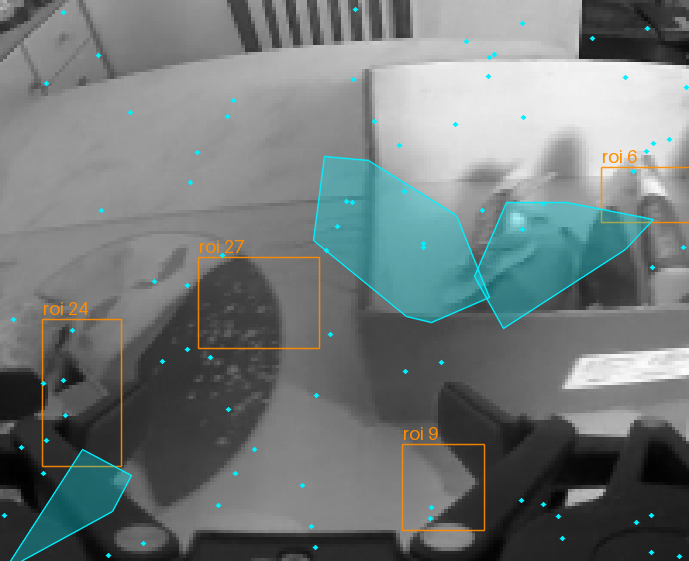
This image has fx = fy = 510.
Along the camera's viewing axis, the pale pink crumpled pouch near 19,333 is 12.0 inches out.
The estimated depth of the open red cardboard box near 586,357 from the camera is 8.3 inches.
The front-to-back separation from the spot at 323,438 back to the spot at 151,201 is 6.1 inches.
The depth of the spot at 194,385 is 12.2 inches.
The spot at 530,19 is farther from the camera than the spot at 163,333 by 29.5 inches.
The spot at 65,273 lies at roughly 15.3 inches from the camera.
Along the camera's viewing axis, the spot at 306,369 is 12.1 inches out.
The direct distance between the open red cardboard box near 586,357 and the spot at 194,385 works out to 8.9 inches.
